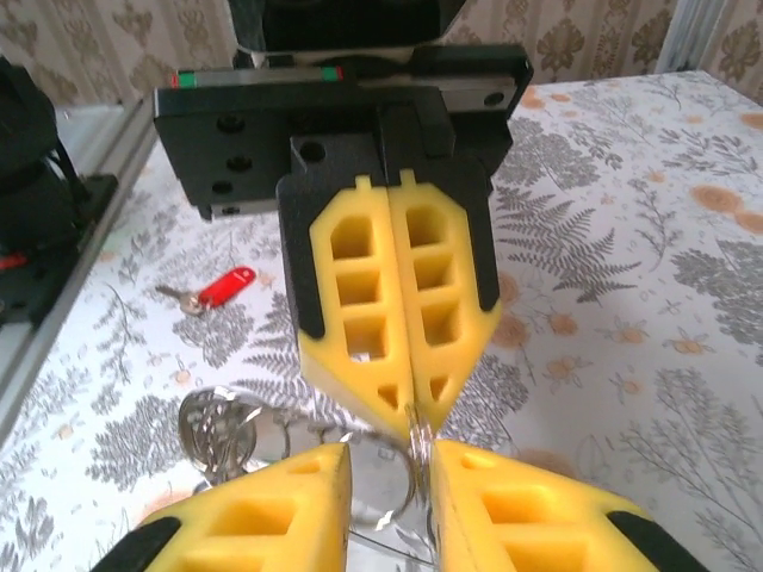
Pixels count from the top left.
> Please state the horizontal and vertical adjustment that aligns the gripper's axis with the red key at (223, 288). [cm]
left by 12.3 centimeters; down by 8.2 centimeters
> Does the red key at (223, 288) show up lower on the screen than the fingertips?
no
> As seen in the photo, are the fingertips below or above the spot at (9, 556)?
above
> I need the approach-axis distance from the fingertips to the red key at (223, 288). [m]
about 0.255 meters
